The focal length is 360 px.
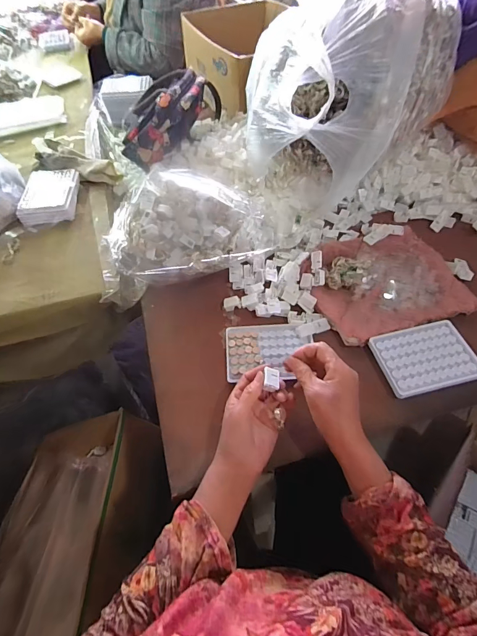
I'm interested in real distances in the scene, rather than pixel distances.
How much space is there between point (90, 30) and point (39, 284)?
1.103m

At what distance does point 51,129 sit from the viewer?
903 mm

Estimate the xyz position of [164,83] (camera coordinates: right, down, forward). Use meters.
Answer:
(-0.165, -0.525, 0.815)

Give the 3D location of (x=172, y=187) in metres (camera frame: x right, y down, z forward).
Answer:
(-0.107, -0.211, 0.588)

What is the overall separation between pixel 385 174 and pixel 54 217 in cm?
64.4

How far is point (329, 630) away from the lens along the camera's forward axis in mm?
268

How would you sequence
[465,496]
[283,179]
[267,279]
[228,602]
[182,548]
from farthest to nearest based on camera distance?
[465,496], [283,179], [267,279], [182,548], [228,602]

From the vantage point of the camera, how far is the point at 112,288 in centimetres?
57.4

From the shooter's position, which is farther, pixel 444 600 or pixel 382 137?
pixel 382 137

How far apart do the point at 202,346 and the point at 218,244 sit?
0.612ft

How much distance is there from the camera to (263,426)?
448 mm

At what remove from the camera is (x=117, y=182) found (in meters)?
0.791

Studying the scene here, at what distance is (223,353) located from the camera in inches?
21.25

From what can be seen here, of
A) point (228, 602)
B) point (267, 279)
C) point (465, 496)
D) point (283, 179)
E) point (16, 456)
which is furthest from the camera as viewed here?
point (465, 496)

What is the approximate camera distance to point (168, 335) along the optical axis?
56.5cm

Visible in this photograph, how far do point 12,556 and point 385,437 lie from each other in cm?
104.6

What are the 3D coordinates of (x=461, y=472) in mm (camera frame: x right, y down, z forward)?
(522, 362, 853)

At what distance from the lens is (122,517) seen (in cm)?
64.9

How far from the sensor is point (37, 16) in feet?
4.754

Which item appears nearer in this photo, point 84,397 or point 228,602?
point 228,602

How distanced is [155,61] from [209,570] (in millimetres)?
1340

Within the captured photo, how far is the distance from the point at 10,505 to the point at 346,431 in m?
0.768

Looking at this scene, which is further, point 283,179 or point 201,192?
point 283,179
